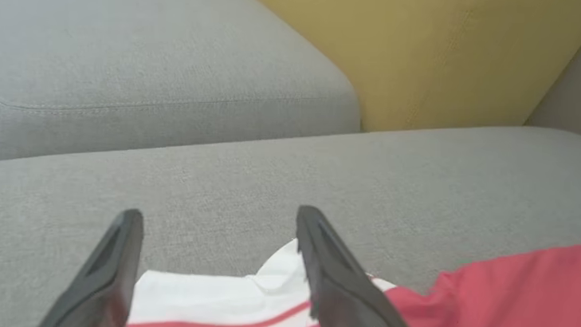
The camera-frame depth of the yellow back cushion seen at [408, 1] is 0.623 m.
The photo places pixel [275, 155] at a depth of 0.369 m.
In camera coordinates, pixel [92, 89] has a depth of 0.432 m.
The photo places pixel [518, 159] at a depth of 0.484 m.
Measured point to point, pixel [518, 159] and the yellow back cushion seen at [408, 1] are 0.285 m apart.
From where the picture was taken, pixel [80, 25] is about 0.516 m away.
